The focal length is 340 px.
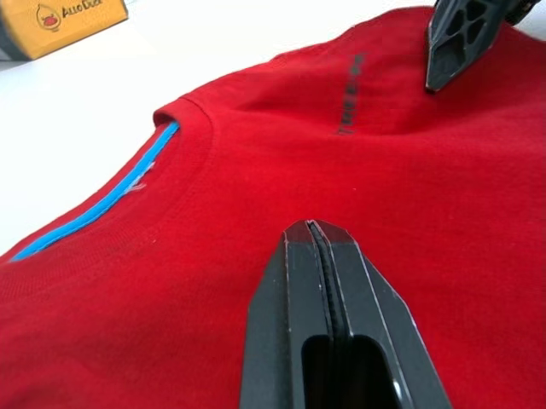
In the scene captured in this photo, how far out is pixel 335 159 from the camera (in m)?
0.13

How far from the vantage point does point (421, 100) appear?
0.15m

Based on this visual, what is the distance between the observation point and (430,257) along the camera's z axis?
9.7cm

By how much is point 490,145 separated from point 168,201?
0.398 feet

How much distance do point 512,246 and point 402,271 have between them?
3.3 centimetres

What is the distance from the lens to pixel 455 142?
122mm

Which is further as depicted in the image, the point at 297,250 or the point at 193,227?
the point at 193,227

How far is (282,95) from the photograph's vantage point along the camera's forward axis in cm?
17.0

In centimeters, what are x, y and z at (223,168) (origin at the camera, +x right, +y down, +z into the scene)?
(-2.0, -1.4, 13.3)

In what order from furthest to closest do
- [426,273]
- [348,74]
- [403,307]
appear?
[348,74] → [426,273] → [403,307]

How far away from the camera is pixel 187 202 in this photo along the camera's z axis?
4.91 inches

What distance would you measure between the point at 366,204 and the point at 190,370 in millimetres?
72

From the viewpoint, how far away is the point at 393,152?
0.12 m

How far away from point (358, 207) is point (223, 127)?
75 millimetres

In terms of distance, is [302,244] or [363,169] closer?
[302,244]

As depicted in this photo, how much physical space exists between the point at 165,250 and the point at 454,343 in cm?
8.7

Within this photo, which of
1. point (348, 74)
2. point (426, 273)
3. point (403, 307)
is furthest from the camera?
point (348, 74)

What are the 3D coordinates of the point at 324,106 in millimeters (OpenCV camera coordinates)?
(25, -47, 162)

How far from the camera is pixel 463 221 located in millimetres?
102

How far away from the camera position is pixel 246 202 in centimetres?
12.0

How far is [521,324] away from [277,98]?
13.5 cm

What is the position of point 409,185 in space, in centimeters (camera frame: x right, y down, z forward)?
(4.5, -0.6, 11.1)
